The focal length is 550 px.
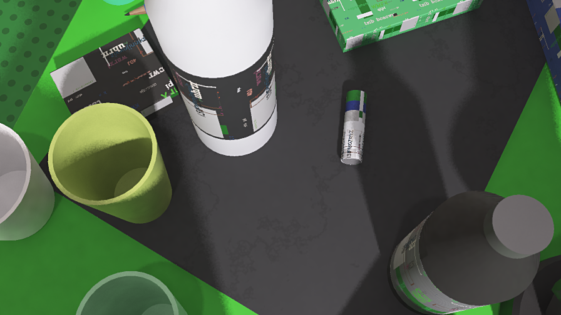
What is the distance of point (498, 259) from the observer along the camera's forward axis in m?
0.289

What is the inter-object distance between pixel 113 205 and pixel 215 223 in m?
0.114

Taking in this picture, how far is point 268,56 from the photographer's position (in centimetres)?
36.7

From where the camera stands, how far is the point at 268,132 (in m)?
0.477

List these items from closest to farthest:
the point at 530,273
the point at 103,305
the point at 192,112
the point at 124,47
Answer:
the point at 530,273, the point at 103,305, the point at 192,112, the point at 124,47

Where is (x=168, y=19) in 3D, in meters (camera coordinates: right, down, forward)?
(-0.062, -0.077, 0.306)

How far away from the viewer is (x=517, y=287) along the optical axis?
31.0 cm

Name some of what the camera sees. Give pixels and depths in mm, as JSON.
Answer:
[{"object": "box", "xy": [118, 78], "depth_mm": 486}, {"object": "bottle", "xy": [470, 253], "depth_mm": 298}, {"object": "battery", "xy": [354, 127], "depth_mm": 477}, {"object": "cup", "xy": [111, 163], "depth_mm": 454}]

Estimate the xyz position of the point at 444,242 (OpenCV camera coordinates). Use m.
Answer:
(0.094, 0.048, 0.314)

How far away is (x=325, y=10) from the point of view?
1.748 feet

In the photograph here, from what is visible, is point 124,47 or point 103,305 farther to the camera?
point 124,47

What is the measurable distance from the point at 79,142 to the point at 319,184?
200 mm

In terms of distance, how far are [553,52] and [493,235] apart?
30.4cm

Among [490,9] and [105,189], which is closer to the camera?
[105,189]

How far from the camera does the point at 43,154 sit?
0.494m

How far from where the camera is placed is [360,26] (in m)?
0.505

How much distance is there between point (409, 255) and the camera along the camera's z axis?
0.370 metres

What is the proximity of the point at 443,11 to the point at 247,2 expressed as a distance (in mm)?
278
